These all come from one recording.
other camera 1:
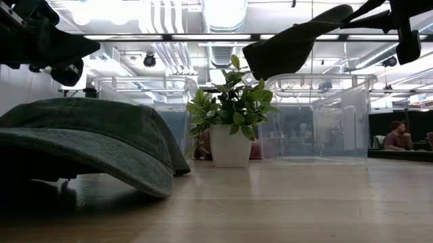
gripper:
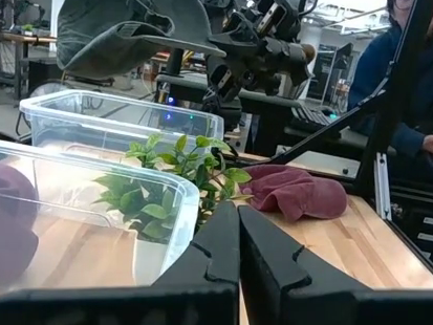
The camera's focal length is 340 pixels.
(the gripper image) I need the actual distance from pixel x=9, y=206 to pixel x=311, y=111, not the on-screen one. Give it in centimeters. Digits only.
114.5

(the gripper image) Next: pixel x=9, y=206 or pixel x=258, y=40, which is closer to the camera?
pixel x=9, y=206

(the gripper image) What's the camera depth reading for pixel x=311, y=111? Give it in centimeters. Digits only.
127.4

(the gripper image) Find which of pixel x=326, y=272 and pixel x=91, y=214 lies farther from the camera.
pixel x=91, y=214

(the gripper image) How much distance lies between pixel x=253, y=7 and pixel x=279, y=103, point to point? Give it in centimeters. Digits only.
64.5

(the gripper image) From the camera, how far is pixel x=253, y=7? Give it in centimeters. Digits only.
52.3

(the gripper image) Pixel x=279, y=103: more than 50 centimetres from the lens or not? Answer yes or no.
yes

